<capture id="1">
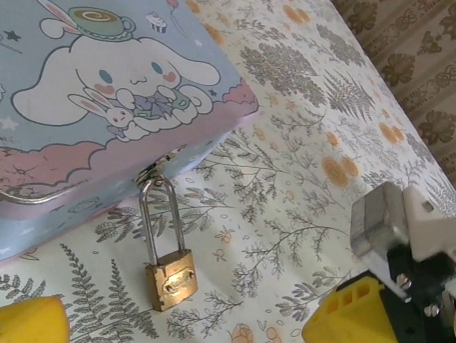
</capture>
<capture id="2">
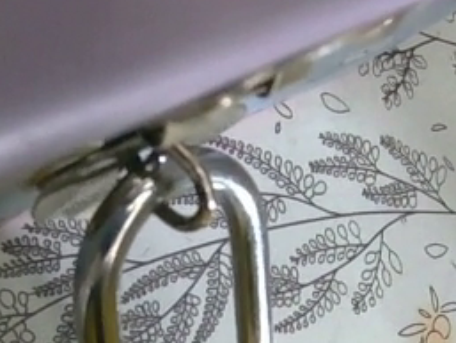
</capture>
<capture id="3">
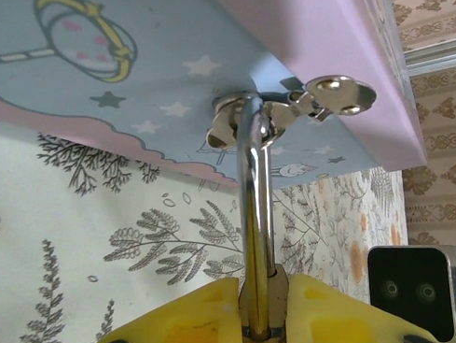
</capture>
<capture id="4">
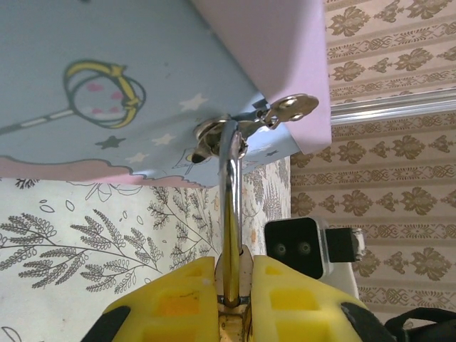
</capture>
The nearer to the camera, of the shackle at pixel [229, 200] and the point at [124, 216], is the shackle at pixel [229, 200].
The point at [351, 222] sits sixty-eight centimetres from the camera.
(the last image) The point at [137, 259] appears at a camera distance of sixteen centimetres.
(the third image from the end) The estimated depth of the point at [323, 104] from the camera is fourteen centimetres.
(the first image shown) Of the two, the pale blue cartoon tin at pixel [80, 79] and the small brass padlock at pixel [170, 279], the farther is the small brass padlock.
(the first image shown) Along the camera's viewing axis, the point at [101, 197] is twenty centimetres out.
